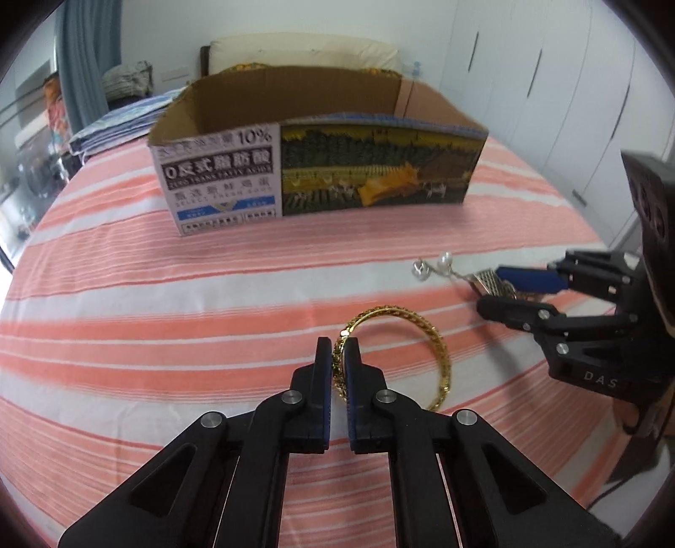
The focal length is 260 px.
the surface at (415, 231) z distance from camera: 207 mm
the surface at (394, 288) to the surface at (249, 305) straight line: 92 mm
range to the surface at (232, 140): 136 mm
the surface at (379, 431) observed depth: 67 mm
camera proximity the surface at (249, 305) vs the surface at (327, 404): the surface at (327, 404)
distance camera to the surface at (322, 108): 299 mm
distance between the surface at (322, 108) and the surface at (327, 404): 350 mm
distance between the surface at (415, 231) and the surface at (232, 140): 155 mm
